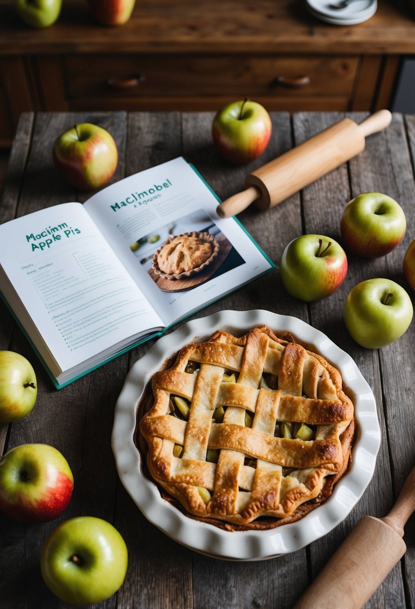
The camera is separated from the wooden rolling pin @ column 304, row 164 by 110.7 cm.
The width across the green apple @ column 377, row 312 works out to 7.5 cm.
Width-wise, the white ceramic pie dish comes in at 26.4 cm.
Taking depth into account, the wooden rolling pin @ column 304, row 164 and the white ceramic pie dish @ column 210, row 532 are 49.8 cm apart.
